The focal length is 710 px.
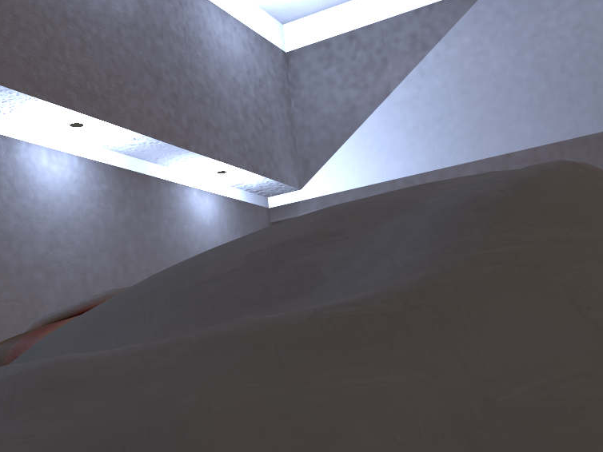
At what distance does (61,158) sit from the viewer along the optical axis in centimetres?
275

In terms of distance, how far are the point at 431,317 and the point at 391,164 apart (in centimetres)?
356

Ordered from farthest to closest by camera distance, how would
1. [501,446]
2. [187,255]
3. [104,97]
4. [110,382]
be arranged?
[187,255]
[104,97]
[110,382]
[501,446]

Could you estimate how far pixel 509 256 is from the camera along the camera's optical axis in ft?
0.97

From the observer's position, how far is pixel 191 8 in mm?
3364

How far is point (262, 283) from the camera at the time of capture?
0.37 metres

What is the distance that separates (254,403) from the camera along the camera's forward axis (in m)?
0.24

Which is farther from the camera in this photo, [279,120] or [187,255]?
[279,120]

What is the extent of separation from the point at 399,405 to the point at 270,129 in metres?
3.65

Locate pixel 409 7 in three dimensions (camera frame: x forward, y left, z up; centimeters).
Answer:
(384, -59, 118)

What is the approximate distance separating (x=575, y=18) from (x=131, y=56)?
210 centimetres

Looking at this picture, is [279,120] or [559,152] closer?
[559,152]

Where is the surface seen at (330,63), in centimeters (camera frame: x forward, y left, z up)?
(403, -17, 92)

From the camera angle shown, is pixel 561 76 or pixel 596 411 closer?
pixel 596 411

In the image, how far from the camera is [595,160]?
10.8 feet

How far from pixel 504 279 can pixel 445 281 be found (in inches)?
1.0

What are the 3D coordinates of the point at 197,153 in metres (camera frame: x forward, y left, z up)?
(3.18, 0.46, 0.32)

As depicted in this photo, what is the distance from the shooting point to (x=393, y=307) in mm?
269

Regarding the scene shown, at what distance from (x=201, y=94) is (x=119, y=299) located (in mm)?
2967

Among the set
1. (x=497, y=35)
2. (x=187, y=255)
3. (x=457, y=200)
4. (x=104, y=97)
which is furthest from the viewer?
(x=497, y=35)

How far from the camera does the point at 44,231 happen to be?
2613 millimetres

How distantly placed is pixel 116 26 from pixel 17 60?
58cm

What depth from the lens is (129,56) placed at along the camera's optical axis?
288 cm
